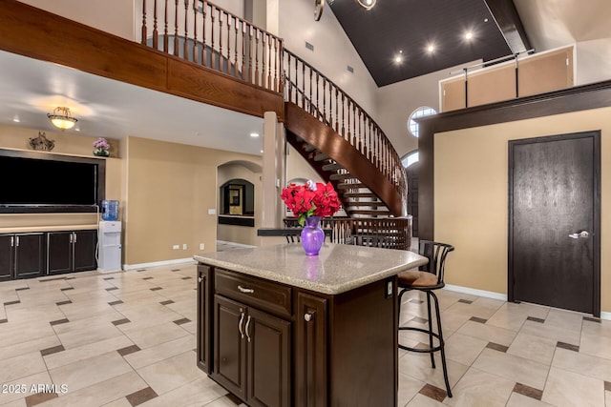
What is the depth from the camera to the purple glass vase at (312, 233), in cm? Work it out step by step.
Edges: (313, 216), (313, 255)
True size parallel to the image plane ~ 27.2 cm
Size in pixels = 255 - 216 = 39 px
Focal length ~ 310 px
Depth = focal length * true size / size in pixels = 310 * 27.2 / 39 = 216.2 cm
